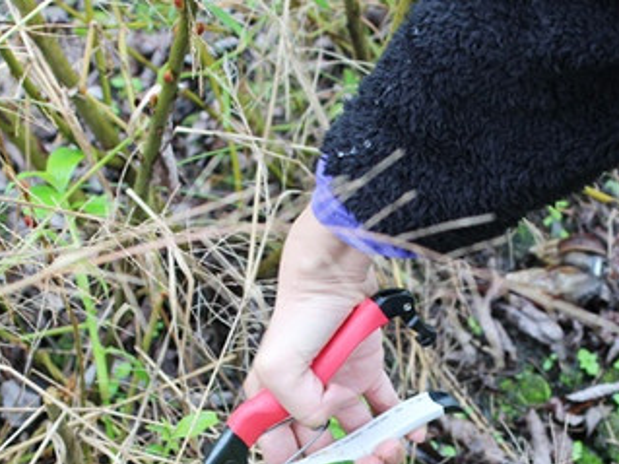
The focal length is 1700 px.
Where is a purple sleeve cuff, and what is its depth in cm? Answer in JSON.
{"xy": [348, 222], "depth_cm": 86.4}
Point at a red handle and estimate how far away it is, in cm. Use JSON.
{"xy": [323, 369], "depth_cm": 91.3}
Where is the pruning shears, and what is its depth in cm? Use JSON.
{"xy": [268, 414], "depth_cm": 91.5}
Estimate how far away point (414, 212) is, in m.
0.858
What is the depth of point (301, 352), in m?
0.901
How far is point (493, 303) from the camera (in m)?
1.270
